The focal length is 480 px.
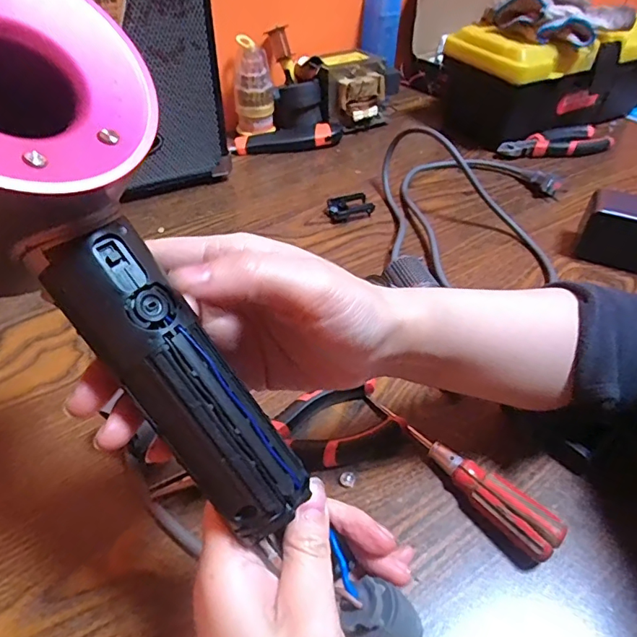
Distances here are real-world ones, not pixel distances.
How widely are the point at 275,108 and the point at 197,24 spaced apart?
0.619ft

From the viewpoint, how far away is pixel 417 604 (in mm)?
257

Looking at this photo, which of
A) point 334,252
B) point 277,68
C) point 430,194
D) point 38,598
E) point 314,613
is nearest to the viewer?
point 314,613

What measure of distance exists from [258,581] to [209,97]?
1.514 feet

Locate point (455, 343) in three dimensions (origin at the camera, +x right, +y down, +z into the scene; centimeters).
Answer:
(6.5, 1.2, 23.1)

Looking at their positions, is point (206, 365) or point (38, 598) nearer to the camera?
point (206, 365)

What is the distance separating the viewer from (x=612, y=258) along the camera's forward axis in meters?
0.46

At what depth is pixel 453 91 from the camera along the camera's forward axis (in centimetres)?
66.8

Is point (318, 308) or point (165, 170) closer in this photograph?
point (318, 308)

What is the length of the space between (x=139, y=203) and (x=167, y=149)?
0.221 ft

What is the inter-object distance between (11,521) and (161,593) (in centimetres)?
10.0

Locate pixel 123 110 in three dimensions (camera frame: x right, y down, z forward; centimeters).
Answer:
(-6.1, -6.5, 15.3)

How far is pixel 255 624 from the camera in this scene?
0.16 metres

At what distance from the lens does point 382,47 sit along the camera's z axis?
71.2 cm

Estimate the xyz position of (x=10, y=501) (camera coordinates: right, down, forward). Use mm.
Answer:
(-180, 107, 283)

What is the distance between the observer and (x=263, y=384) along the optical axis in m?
0.22

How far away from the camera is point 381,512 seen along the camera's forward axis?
29.1 centimetres

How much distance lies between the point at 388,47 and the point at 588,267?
1.474 ft

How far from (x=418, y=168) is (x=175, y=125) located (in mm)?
285

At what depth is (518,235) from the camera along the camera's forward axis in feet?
1.62

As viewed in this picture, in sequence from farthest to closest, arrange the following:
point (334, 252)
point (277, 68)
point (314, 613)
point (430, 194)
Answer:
point (277, 68) > point (430, 194) > point (334, 252) > point (314, 613)

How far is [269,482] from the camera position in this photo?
168mm

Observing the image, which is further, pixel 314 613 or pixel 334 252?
pixel 334 252
